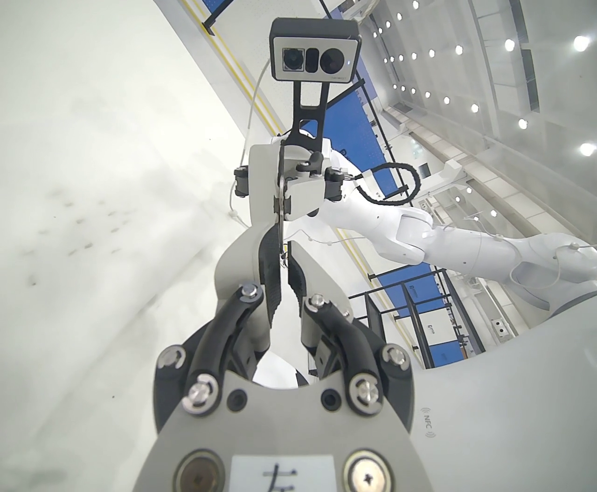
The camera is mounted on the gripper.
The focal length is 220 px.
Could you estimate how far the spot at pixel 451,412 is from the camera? 29.8 centimetres
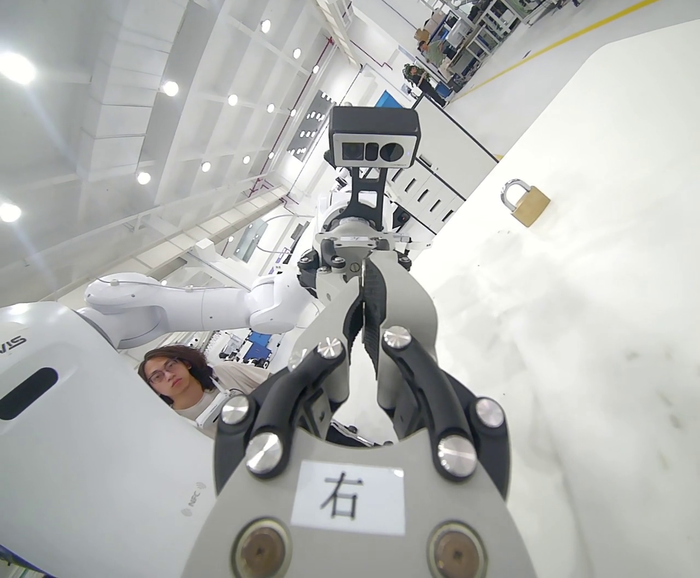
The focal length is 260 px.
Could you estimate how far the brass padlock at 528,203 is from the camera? 34.6 centimetres
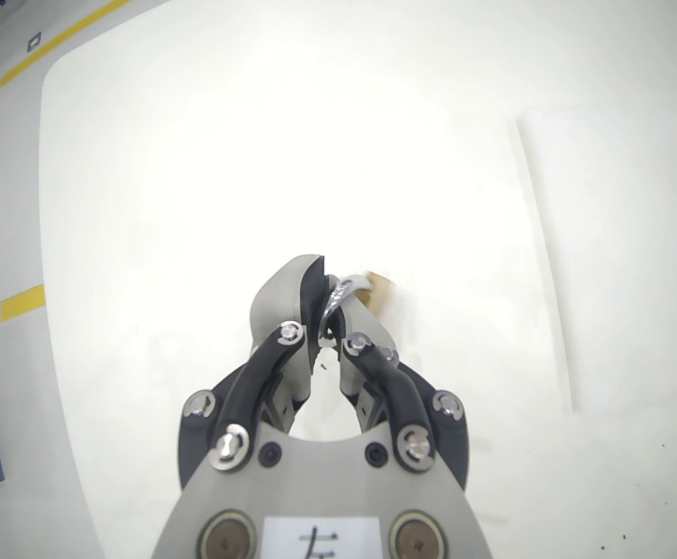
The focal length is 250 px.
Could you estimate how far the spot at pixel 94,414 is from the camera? 48.2 centimetres
